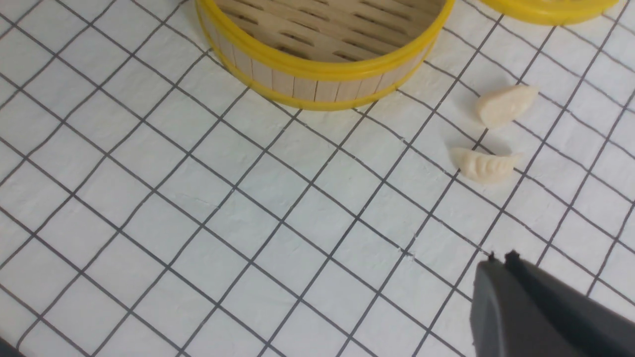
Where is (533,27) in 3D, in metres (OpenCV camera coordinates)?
(0.205, -0.159, 0.450)

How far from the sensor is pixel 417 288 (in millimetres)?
365

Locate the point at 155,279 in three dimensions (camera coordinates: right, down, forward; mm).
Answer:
(-130, 71, 344)

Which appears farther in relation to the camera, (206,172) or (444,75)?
(444,75)

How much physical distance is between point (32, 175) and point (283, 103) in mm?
207

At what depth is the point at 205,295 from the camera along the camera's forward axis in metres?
0.344

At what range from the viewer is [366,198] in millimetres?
383

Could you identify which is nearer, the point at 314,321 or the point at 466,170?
the point at 314,321

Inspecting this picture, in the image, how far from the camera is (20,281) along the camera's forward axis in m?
0.333

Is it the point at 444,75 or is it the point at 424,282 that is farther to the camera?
the point at 444,75

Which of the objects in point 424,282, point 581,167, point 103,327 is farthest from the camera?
point 581,167

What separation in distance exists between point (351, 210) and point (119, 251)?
0.606ft

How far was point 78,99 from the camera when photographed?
37.5cm

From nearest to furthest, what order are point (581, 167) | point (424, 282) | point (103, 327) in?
point (103, 327)
point (424, 282)
point (581, 167)

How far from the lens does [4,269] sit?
0.334 m

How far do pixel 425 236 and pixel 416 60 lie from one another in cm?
15.2

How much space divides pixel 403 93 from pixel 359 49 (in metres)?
0.059

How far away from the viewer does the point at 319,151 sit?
0.390m

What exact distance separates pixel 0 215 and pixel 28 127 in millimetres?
73

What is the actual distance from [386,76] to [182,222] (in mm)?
202

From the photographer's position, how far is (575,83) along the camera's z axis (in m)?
0.436

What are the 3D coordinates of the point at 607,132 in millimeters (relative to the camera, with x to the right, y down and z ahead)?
(263, -51, 423)

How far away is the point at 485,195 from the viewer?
1.293ft
